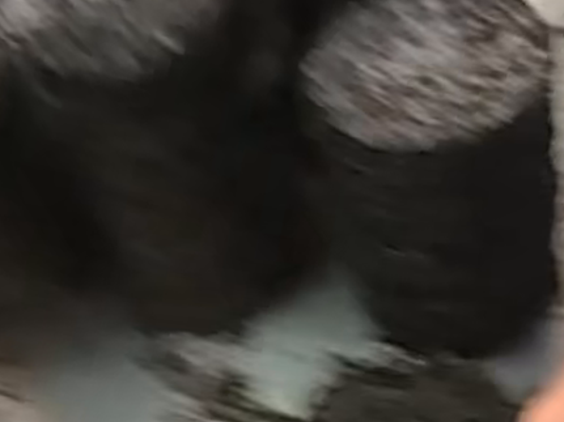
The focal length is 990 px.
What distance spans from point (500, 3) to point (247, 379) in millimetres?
426

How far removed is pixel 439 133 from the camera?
72.1 cm

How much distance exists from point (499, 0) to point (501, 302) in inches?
10.25

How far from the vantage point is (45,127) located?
0.912 metres

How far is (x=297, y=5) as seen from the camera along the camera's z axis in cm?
91.2

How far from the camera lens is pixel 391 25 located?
81.9 cm

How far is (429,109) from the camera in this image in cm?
74.2

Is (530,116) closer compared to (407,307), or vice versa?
(530,116)

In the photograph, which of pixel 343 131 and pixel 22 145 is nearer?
pixel 343 131

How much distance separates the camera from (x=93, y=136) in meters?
0.844

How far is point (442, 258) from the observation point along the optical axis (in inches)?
31.68

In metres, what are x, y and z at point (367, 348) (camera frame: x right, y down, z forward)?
(0.081, 0.131, 0.952)

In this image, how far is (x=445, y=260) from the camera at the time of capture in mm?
808

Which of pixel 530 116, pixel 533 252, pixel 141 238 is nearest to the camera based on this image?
pixel 530 116

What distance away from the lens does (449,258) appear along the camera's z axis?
31.61 inches

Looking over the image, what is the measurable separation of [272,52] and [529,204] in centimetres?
26.9

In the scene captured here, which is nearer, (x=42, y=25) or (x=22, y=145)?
(x=42, y=25)

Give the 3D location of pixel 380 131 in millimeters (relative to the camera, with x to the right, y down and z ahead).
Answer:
(72, -59, 731)

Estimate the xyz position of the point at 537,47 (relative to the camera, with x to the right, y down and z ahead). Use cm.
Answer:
(19.6, -12.6, 74.7)

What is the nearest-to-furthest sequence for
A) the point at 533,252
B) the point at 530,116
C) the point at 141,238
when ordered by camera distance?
the point at 530,116 → the point at 533,252 → the point at 141,238

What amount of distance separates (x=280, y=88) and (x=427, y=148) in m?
0.200

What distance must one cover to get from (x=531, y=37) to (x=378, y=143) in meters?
0.153

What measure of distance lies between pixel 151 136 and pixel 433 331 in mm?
305
